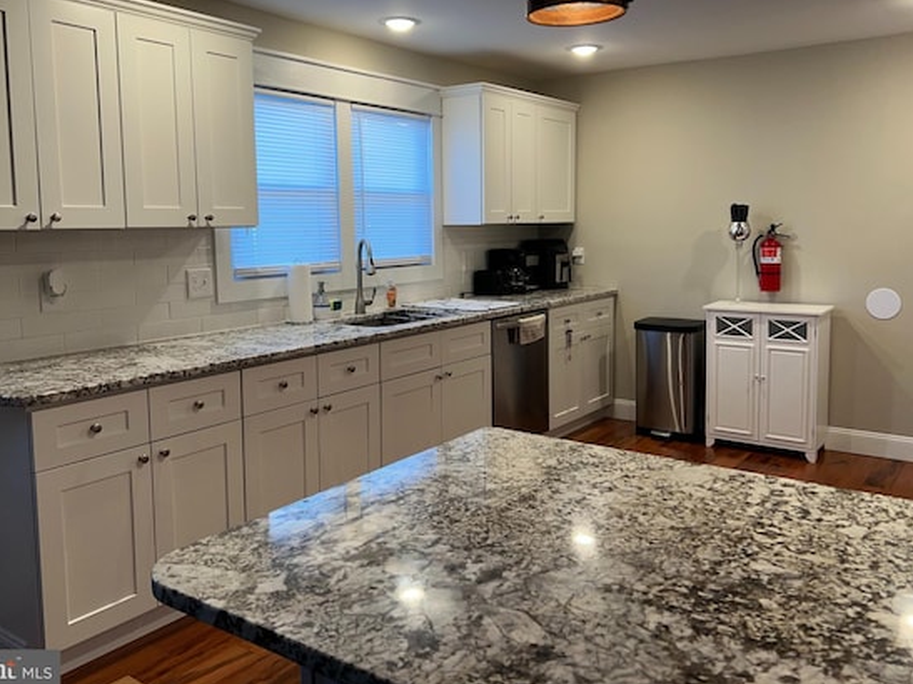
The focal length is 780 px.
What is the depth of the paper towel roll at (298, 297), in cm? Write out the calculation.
Edges: (299, 264), (301, 323)
True size ≈ 29.1 cm
Size in the image = sqrt((301 - 299)^2 + (323 - 264)^2) = 59 px
Depth = focal length * true size / size in the image = 780 * 29.1 / 59 = 384.7 cm
